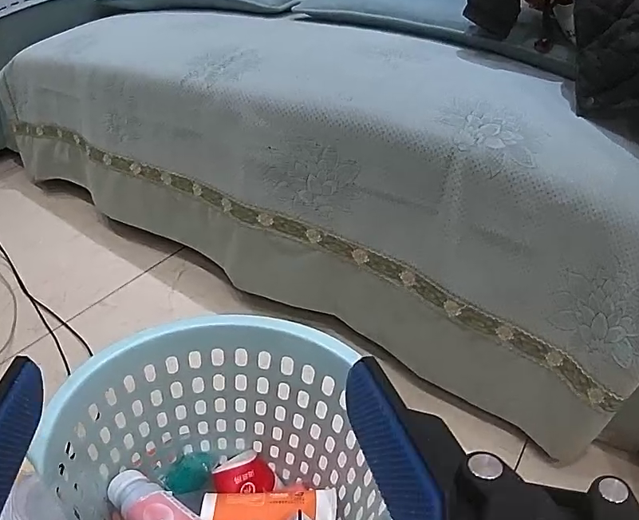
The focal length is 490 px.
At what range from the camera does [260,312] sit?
894mm

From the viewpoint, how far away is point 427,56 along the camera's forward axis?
76.6 cm

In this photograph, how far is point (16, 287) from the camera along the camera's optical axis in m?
0.88

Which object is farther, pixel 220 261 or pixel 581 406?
pixel 220 261

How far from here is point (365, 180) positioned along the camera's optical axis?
65.8cm

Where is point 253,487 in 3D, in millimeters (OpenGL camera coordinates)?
(-55, -224, -445)

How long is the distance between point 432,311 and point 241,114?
40.1 cm

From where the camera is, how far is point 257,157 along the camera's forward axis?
731mm

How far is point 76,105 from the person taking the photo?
0.94 metres

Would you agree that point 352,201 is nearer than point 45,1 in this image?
Yes

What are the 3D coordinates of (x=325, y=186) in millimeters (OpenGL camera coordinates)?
(9, 104, -701)

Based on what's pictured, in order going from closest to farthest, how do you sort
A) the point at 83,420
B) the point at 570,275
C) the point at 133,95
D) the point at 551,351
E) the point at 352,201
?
the point at 83,420 < the point at 570,275 < the point at 551,351 < the point at 352,201 < the point at 133,95

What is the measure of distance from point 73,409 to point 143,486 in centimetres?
8.9

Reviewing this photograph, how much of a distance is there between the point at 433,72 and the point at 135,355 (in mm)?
592

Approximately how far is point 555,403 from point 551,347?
0.09 meters

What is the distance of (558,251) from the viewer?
54.0cm

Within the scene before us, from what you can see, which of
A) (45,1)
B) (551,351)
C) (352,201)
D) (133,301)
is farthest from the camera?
(45,1)

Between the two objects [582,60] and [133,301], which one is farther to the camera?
[133,301]

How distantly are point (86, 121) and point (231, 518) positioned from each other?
87.7cm

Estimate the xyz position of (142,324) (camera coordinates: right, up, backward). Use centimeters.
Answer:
(-31.8, -12.0, -84.7)

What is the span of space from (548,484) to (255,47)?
865 millimetres

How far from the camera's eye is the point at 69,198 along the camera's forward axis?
3.871 feet

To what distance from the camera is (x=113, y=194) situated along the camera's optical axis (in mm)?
989
